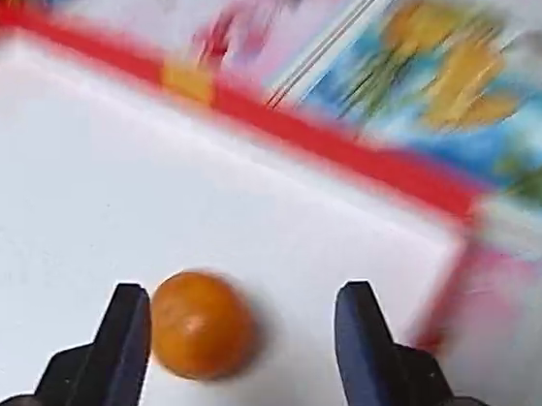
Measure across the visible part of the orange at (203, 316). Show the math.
Actual size ≈ 3.1 cm
Opposite edges: (203, 271), (203, 378)
Size in the image = 378 − 271 = 107 px
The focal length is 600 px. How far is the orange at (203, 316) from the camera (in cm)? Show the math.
Depth = focal length × actual size / size in the image = 600 × 3.1 / 107 = 17.4 cm
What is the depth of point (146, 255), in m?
0.202
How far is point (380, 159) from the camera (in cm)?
19.5
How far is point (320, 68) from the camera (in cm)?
27.6
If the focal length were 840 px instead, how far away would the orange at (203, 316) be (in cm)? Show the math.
Depth = focal length × actual size / size in the image = 840 × 3.1 / 107 = 24.3 cm
